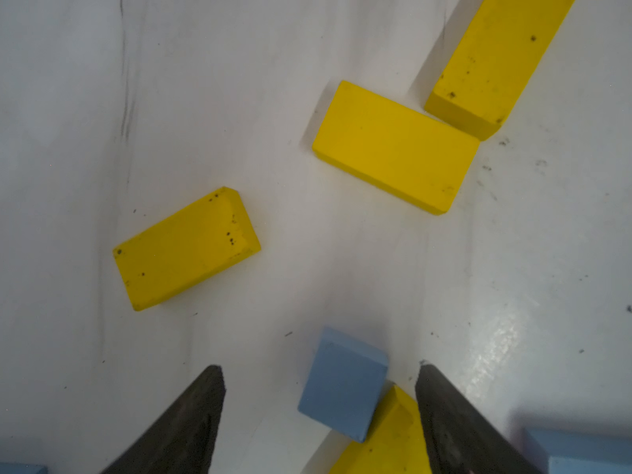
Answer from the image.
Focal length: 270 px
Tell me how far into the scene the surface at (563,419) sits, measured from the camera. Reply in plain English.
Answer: Looking through the camera, the surface at (563,419) is about 106 mm away.
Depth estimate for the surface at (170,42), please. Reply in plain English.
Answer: Relative to the camera, the surface at (170,42) sits at a depth of 137 mm.
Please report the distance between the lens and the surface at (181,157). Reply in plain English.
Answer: The image puts the surface at (181,157) at a depth of 134 mm.
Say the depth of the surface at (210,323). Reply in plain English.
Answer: The camera is separated from the surface at (210,323) by 131 mm.
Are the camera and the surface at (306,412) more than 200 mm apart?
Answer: no
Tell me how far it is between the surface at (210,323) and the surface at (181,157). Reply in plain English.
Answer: As the crow flies, the surface at (210,323) to the surface at (181,157) is 79 mm.
